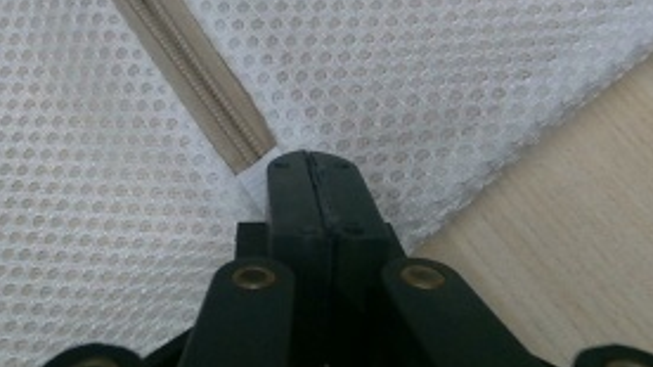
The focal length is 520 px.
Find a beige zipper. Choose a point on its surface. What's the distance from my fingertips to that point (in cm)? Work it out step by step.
Where the fingertips would meet: pixel (304, 205), depth ≈ 11.2 cm
Beige zipper: pixel (211, 91), depth ≈ 12.0 cm
Forward = object depth − fingertip depth = 12.0 − 11.2 = 0.8 cm
Right of the fingertips ≈ -2.1 cm
Down from the fingertips ≈ -2.6 cm
Straight-line distance = √(forward² + right² + down²) = √(0.8² + (-2.1)² + (-2.6)²) = 3.4 cm
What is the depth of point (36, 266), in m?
0.115
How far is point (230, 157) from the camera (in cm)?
11.6
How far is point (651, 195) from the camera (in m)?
0.103
